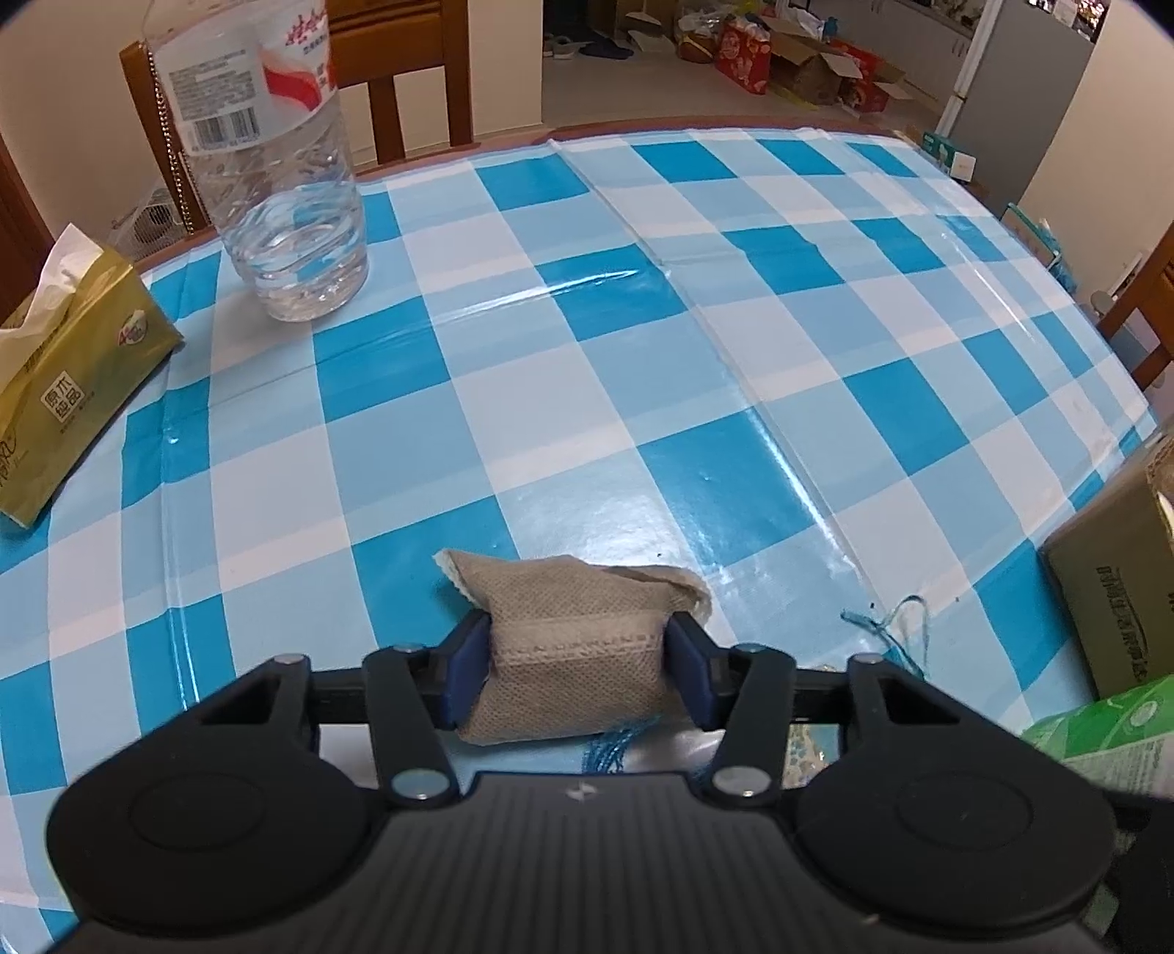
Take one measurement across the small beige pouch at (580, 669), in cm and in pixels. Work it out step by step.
Physical span ≈ 5.1 cm
Opposite edges: (570, 556), (587, 734)
Apparent span = sqrt((587 - 570)^2 + (734 - 556)^2) = 179 px
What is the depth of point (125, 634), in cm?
15.7
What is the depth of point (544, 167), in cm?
30.3
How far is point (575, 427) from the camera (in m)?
0.211
